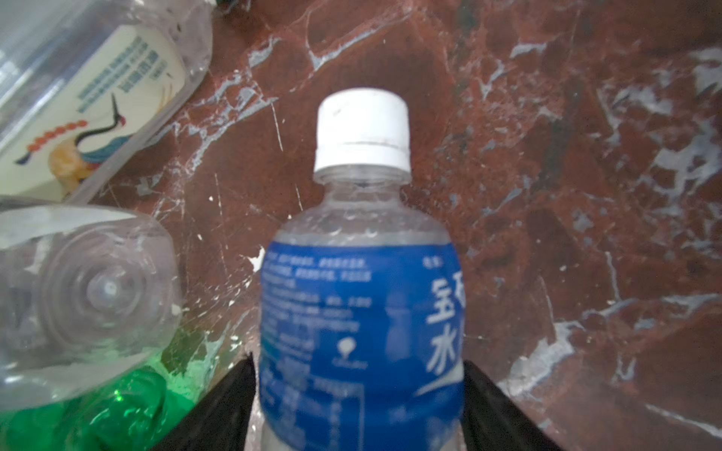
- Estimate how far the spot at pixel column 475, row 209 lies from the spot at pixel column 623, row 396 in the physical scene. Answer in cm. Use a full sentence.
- From the spot at pixel column 623, row 396 to the spot at pixel column 475, row 209 it is 9.7cm.
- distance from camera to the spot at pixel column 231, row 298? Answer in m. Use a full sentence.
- The camera sees the spot at pixel column 231, row 298 at a depth of 0.124m.
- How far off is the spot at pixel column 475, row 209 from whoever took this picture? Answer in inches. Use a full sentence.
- From where the picture was taken, the spot at pixel column 475, row 209 is about 4.4in away.
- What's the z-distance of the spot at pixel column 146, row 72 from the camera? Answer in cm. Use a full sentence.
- The camera is separated from the spot at pixel column 146, row 72 by 9.4cm.
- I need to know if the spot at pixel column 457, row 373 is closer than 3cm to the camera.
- no
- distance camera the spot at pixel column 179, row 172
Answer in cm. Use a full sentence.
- The spot at pixel column 179, row 172 lies at roughly 12.6cm from the camera.
